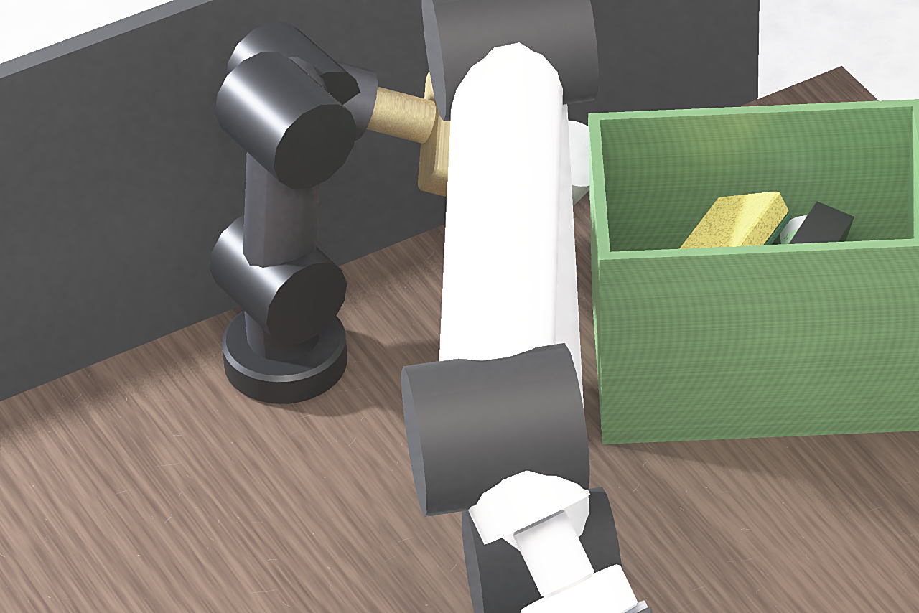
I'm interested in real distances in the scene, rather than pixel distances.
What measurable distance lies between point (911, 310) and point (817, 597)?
266 mm

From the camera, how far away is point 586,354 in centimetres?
364.3

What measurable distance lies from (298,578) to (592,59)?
69.5 centimetres

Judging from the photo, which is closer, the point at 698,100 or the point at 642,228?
the point at 642,228

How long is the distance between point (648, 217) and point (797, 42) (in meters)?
1.385

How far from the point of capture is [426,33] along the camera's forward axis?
3.008 meters

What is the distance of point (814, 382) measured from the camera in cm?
350.9

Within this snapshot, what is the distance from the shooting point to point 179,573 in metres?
3.453

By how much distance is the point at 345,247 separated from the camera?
398.3 cm

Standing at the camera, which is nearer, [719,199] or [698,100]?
[719,199]

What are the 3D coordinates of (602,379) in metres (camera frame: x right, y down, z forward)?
(0.127, 0.064, 3.501)

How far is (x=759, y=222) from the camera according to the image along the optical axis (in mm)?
3513

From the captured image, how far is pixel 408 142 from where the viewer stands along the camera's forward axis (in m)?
3.941

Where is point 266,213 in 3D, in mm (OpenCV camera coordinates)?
(-171, -82, 3495)

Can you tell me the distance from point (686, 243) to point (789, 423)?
0.609ft

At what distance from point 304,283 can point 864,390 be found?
0.507 meters

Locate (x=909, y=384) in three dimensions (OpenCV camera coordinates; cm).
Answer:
(39.9, 6.9, 351.3)

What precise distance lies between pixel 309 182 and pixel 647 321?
32.0cm

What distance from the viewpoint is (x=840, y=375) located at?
3.504 m

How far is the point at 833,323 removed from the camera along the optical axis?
11.359 feet

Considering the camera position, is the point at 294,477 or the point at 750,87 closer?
the point at 294,477
